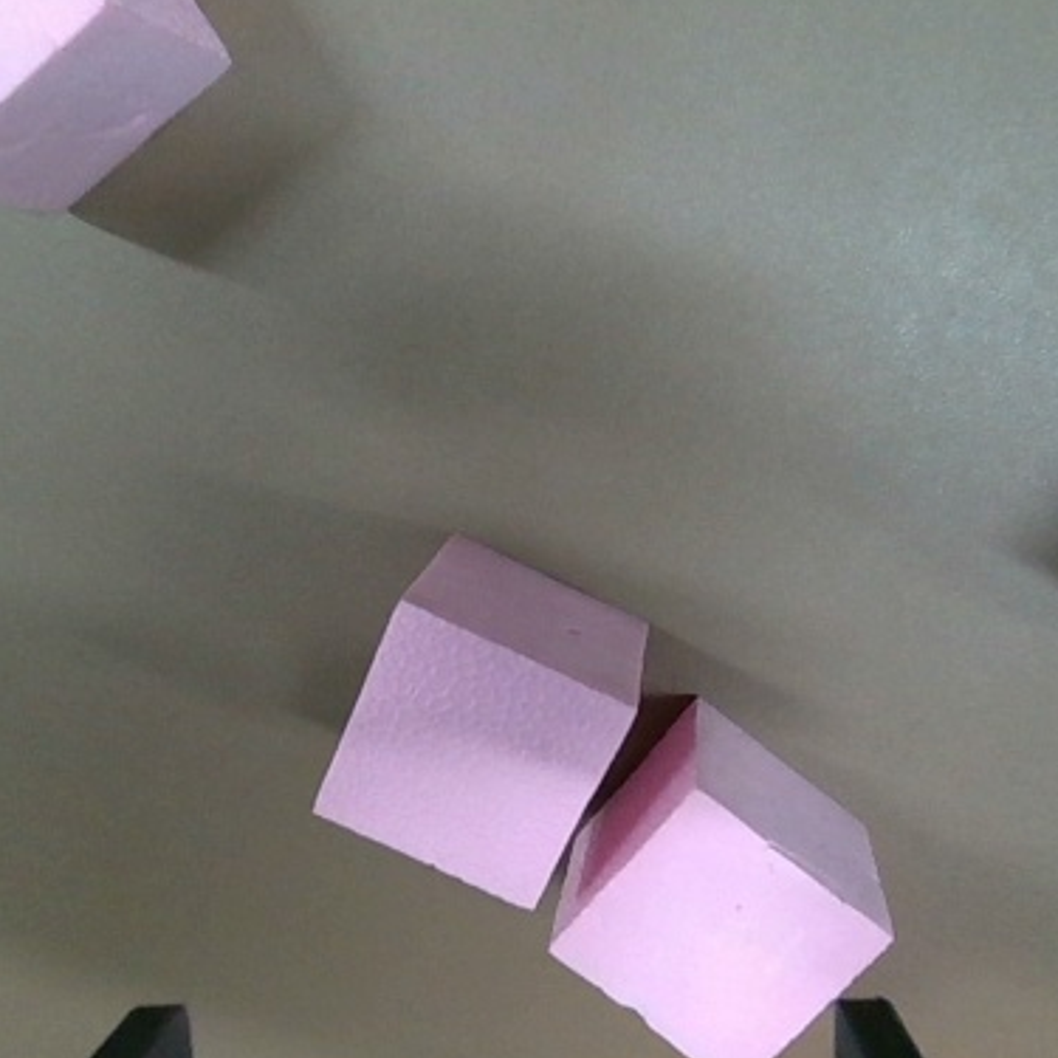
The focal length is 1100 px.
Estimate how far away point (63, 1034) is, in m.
0.37
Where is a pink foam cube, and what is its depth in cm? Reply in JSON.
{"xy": [497, 706], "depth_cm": 24.8}
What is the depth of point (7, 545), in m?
0.32
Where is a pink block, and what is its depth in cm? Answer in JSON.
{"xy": [723, 909], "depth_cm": 25.9}
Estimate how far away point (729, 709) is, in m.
0.31
